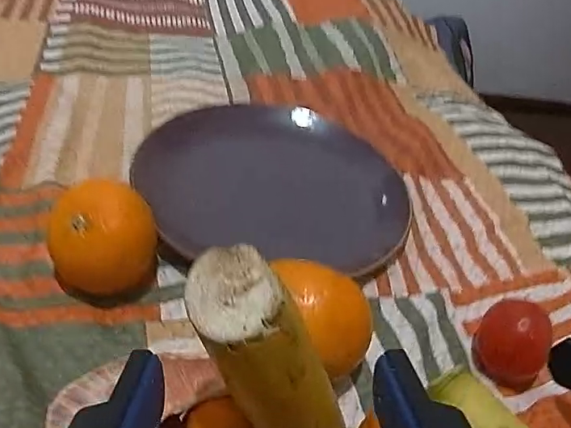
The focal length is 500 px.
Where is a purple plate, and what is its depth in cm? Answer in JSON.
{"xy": [279, 179], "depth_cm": 36.3}
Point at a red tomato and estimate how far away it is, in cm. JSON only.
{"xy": [513, 336], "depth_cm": 25.5}
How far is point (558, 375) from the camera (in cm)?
15.7
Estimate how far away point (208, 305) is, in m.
0.15
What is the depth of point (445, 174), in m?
0.41
